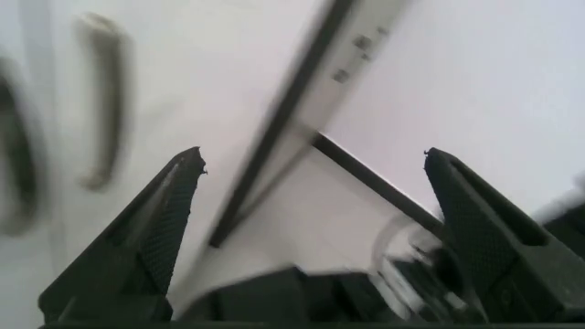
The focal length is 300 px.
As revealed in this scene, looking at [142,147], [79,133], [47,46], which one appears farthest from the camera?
[142,147]

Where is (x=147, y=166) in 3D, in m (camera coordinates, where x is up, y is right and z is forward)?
(0.002, -0.122, 0.253)

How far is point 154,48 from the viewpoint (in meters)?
0.200

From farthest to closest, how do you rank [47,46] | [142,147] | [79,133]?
[142,147]
[79,133]
[47,46]

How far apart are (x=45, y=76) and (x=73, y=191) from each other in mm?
80

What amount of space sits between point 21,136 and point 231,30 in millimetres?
201

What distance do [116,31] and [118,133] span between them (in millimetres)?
68

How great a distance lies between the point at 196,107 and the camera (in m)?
0.285

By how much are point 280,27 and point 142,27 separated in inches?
6.85

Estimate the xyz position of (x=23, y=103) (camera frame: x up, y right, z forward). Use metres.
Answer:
(0.031, -0.125, 0.137)

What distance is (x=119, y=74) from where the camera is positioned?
0.181 meters

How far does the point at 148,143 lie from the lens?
0.239 m

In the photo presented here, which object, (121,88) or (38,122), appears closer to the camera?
(38,122)

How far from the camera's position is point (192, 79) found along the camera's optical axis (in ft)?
0.850

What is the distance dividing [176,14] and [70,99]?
0.095 m

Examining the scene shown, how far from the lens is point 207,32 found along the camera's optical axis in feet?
0.820

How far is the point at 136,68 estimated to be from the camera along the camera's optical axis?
193 mm

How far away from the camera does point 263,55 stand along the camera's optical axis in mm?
322

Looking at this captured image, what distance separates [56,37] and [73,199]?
0.105 meters

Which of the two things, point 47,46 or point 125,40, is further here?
point 125,40

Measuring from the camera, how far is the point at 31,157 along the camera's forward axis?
152 millimetres

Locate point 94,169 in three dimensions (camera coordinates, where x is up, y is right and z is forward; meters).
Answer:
(0.000, -0.131, 0.197)

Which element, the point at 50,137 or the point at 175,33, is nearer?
the point at 50,137
